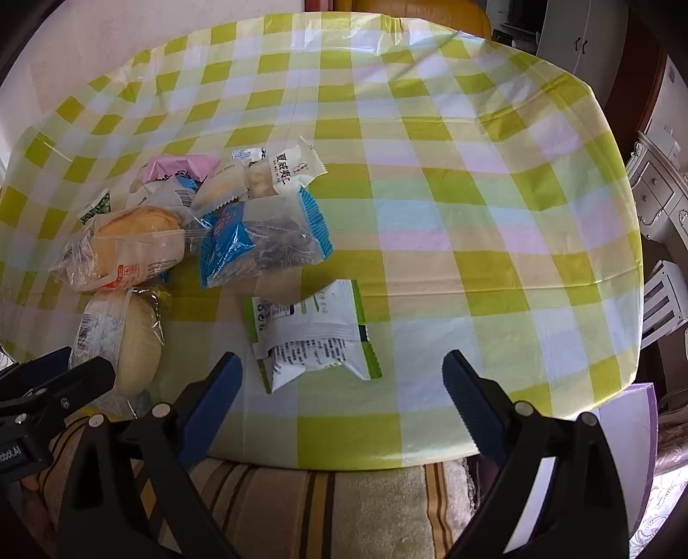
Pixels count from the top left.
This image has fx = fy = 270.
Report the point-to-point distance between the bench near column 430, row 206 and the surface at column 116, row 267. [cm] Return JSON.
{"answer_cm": 23.3}
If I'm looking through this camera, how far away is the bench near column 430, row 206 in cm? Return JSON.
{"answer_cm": 21.6}
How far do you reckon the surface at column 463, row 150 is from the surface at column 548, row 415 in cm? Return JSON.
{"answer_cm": 28.3}
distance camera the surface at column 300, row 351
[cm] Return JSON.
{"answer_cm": 12.8}
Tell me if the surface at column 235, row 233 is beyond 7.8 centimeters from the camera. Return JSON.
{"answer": true}
